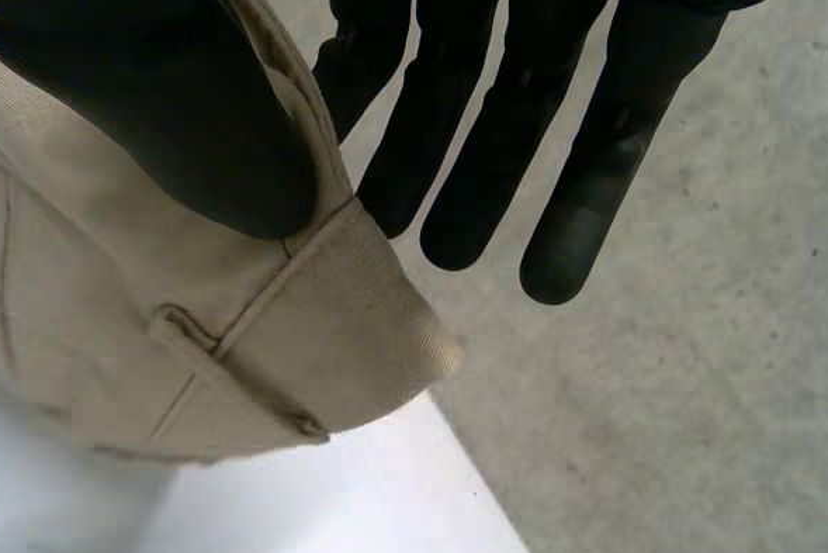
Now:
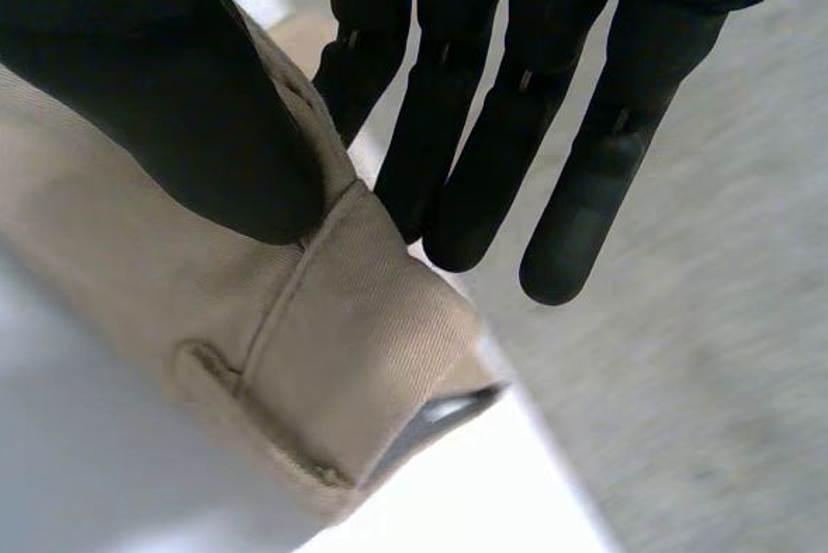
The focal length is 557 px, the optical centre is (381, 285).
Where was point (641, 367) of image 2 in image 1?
[523, 391]
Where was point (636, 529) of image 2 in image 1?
[527, 510]
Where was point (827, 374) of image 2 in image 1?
[643, 392]
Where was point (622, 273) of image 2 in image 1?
[505, 322]
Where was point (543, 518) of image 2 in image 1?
[437, 504]
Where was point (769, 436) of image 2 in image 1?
[610, 438]
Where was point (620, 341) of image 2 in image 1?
[508, 372]
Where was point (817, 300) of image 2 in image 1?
[634, 339]
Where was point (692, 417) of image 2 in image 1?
[559, 426]
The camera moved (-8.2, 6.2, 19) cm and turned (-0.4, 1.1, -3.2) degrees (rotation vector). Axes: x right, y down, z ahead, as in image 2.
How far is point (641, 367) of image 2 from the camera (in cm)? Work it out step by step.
Match in image 1: (523, 391)
Lens distortion: small
Corrected for the turn = (523, 391) rotated by (0.4, -1.1, 3.2) degrees = (506, 394)
Shift in x = 506 - 641 = -135 px
Pixels from centre = 506 - 381 = 125 px
Depth = (focal length * move right - pixels from centre * move ahead) / shift = (557 * (-8.2) - 125 * 19) / (-135) = (-4567.4 - 2375) / (-135) = -6942.4 / (-135) = 51.4 cm
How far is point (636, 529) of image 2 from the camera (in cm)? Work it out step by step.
Match in image 1: (527, 510)
Lens distortion: small
Corrected for the turn = (527, 510) rotated by (0.4, -1.1, 3.2) degrees = (503, 512)
Shift in x = 503 - 636 = -133 px
Pixels from centre = 503 - 381 = 122 px
Depth = (focal length * move right - pixels from centre * move ahead) / shift = (557 * (-8.2) - 122 * 19) / (-133) = (-4567.4 - 2318) / (-133) = -6885.4 / (-133) = 51.8 cm
